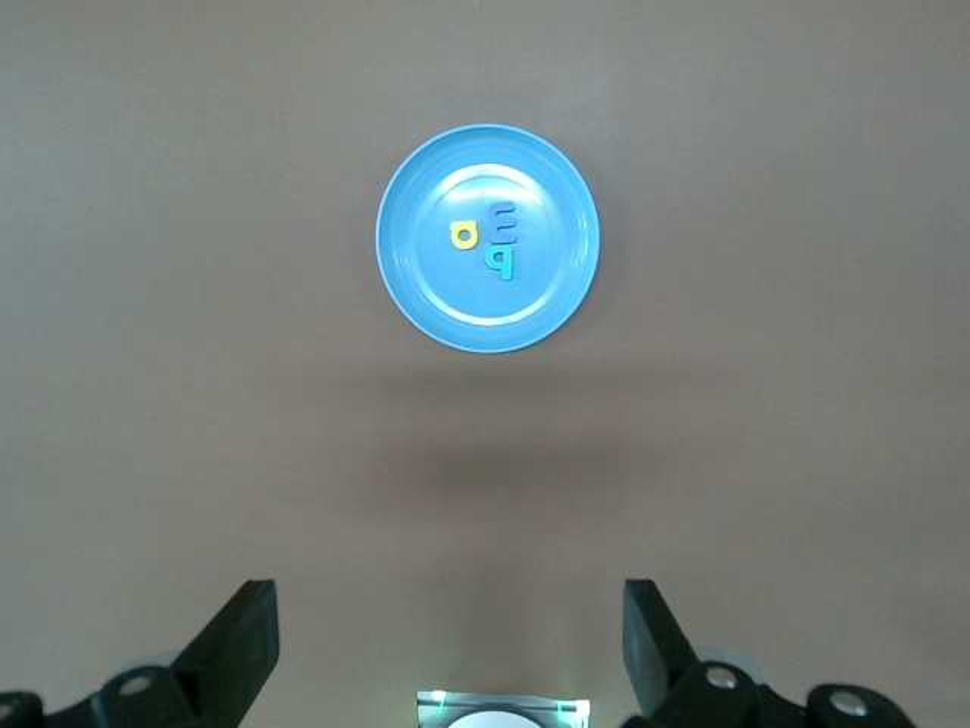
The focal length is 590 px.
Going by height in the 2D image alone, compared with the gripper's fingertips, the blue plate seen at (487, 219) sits higher.
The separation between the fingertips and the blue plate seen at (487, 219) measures 41.5 centimeters.
